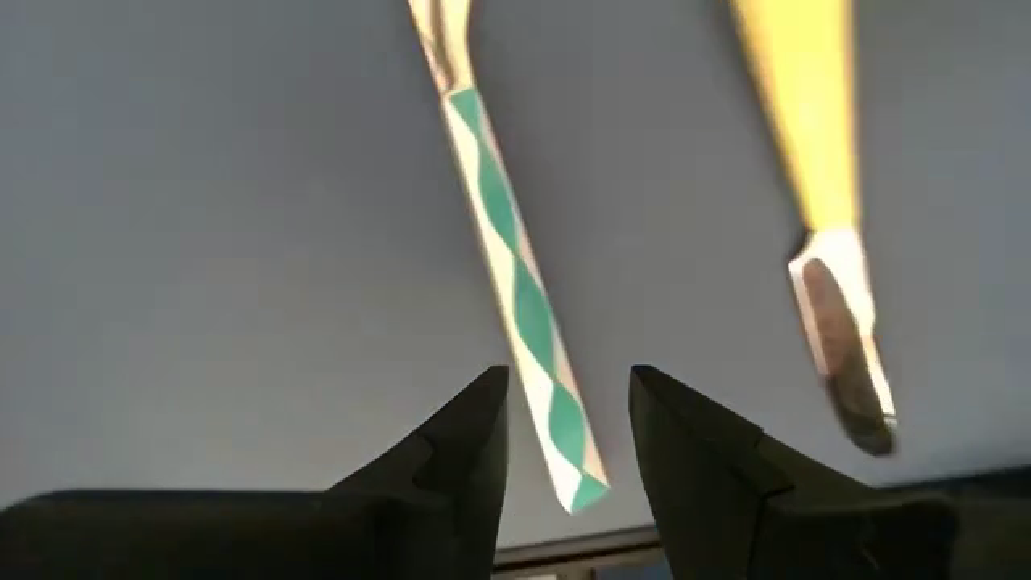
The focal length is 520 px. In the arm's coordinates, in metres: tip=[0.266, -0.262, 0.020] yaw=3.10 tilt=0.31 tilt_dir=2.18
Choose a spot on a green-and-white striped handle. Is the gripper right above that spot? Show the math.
Green-and-white striped handle: pixel (524, 314)
Where the gripper would land: (541, 316)
Gap right in the picture ≈ -0.004 m
Gap up in the picture ≈ 0.002 m
Picture right, in the arm's axes = (cos(yaw), sin(yaw)) = (cos(3.10), sin(3.10)) = (-0.999, 0.042)
Picture up, in the arm's axes = (-sin(yaw), cos(yaw)) = (-0.042, -0.999)
Move = gap right × picture right + gap up × picture up = -0.004 × (-0.999, 0.042) + 0.002 × (-0.042, -0.999) = (0.004, -0.002) m
New position = tip + move = (0.266, -0.262) + (0.004, -0.002) = (0.270, -0.264) m
Length of the move = √(0.004² + (-0.002)²) = 0.004 m
Lined up (within 0.02 m)? 0.004 < 0.02, so yes
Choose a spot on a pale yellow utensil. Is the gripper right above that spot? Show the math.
Pale yellow utensil: pixel (822, 192)
Where the gripper would land: (541, 316)
Gap right in the picture ≈ 0.067 m
Gap up in the picture ≈ 0.029 m
Picture right, in the arm's axes = (cos(yaw), sin(yaw)) = (cos(3.10), sin(3.10)) = (-0.999, 0.042)
Picture up, in the arm's axes = (-sin(yaw), cos(yaw)) = (-0.042, -0.999)
Move = gap right × picture right + gap up × picture up = 0.067 × (-0.999, 0.042) + 0.029 × (-0.042, -0.999) = (-0.068, -0.026) m
New position = tip + move = (0.266, -0.262) + (-0.068, -0.026) = (0.198, -0.288) m
Length of the move = √((-0.068)² + (-0.026)²) = 0.073 m
Lined up (within 0.02 m)? 0.073 ≥ 0.02, so no
